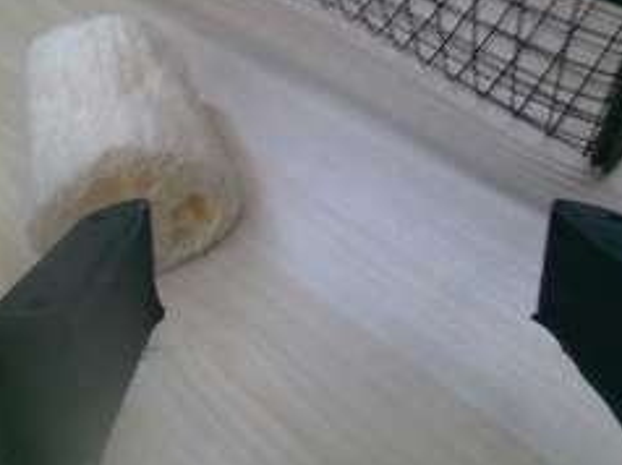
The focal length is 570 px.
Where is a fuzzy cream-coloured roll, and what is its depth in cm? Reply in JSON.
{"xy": [124, 139], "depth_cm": 16.4}
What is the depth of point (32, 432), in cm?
6.8
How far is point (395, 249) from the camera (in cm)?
19.1
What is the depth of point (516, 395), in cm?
16.3
